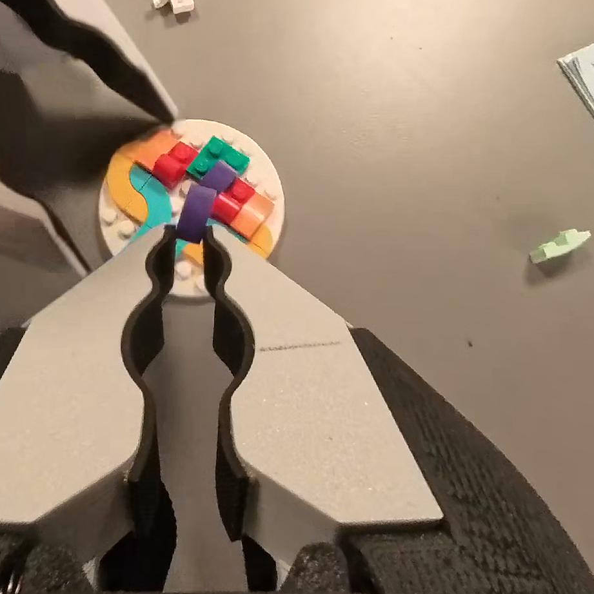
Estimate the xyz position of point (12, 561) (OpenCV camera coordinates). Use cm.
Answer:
(-3.4, 3.1, 5.6)

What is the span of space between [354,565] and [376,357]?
3.7 cm

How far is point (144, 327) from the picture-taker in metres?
0.10

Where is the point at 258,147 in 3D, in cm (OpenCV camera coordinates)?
(-1.6, -5.3, 18.2)

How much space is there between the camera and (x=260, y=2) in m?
0.20

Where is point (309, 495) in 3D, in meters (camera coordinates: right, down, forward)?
(0.001, 0.026, 0.070)

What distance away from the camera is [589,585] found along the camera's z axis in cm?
6.8

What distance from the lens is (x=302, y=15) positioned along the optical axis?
7.84 inches

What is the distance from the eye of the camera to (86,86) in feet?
0.59

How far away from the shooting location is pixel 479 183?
0.645ft

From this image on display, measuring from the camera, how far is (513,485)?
0.251 ft

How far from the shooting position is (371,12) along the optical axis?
0.668 ft

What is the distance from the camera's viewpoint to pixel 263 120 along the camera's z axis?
18.9 cm
